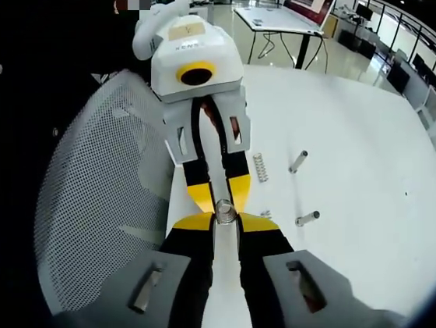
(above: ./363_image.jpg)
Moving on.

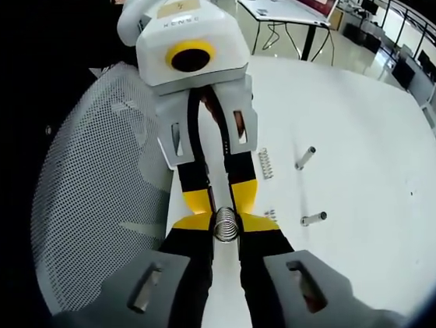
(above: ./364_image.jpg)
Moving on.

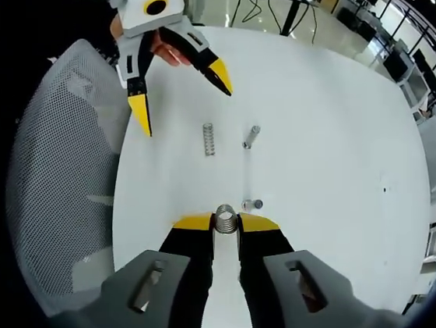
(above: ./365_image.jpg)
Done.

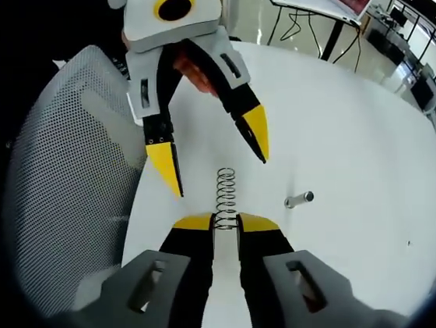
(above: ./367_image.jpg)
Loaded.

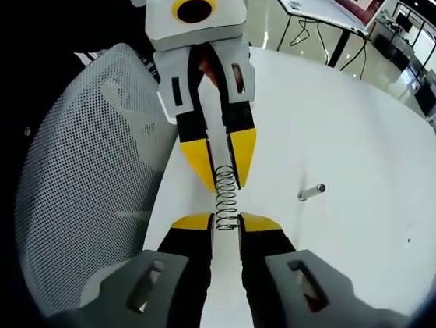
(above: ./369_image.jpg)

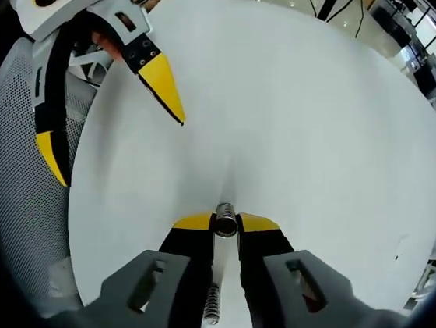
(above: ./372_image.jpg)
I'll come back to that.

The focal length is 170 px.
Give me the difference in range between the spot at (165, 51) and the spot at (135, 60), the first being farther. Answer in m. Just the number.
0.097
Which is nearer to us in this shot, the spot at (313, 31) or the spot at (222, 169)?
spot at (222, 169)
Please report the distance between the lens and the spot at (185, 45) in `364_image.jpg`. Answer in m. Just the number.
0.065
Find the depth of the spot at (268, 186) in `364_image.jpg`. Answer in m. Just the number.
0.263
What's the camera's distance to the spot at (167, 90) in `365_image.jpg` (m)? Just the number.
0.300
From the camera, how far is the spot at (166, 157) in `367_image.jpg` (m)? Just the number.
0.128
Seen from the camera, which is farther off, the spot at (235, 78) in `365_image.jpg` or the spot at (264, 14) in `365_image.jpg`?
spot at (264, 14) in `365_image.jpg`
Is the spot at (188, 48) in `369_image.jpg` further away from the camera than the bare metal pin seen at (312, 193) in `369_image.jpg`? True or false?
False
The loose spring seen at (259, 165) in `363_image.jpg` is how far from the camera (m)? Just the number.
0.303
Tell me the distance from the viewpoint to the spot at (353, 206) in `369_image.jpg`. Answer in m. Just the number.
0.218
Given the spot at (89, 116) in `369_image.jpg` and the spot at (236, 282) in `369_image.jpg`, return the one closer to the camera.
spot at (89, 116) in `369_image.jpg`
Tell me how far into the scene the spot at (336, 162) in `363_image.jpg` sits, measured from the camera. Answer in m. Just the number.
0.306
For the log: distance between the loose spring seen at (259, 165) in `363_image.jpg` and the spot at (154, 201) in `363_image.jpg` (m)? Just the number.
0.203
